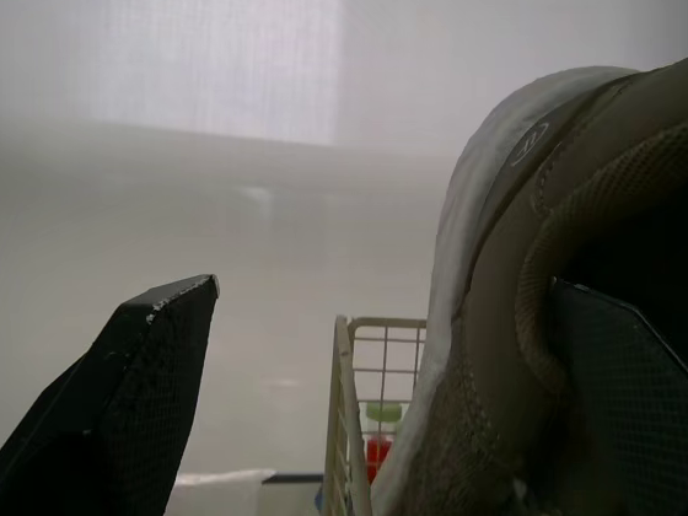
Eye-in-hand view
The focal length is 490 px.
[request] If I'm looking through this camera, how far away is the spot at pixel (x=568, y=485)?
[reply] That's 94 mm.
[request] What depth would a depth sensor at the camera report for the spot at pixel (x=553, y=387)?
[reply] I'd estimate 93 mm.
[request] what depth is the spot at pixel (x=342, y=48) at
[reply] Somewhere near 574 mm.
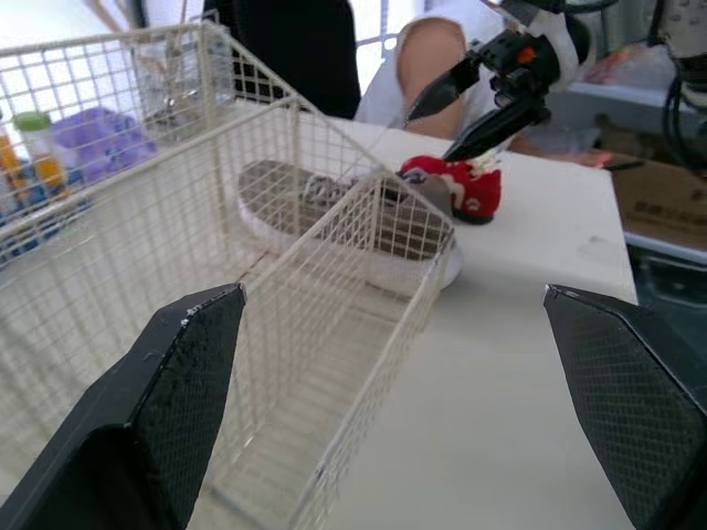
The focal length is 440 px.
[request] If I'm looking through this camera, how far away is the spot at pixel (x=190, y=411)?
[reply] That's 70 mm.
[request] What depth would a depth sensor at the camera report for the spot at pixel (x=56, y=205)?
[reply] I'd estimate 176 mm.
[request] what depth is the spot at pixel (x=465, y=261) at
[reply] Somewhere near 479 mm.
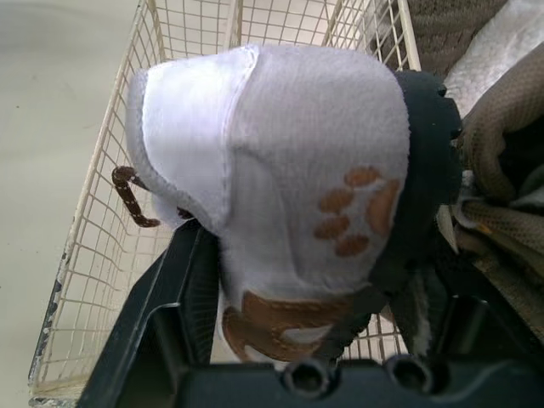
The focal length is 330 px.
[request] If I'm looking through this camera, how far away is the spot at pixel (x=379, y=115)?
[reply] That's 61 mm.
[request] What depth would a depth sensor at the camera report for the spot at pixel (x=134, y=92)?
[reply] I'd estimate 72 mm.
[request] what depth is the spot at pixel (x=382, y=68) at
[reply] Somewhere near 65 mm.
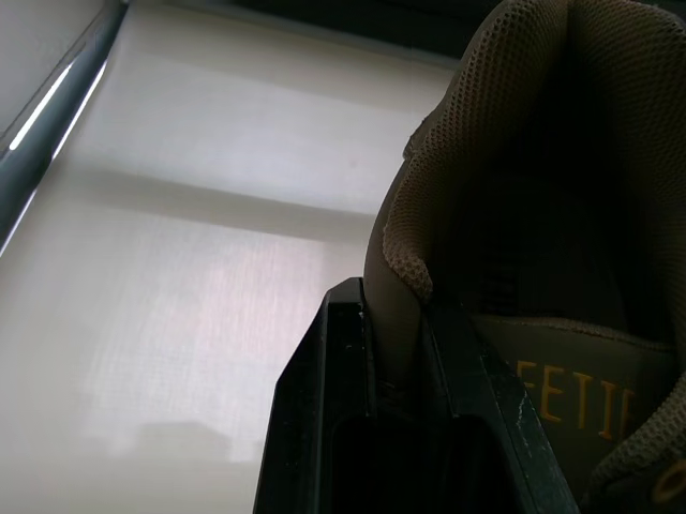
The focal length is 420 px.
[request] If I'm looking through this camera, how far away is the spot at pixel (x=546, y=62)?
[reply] That's 75 mm.
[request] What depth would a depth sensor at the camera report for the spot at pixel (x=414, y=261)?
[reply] I'd estimate 73 mm.
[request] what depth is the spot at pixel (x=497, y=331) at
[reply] Somewhere near 82 mm.
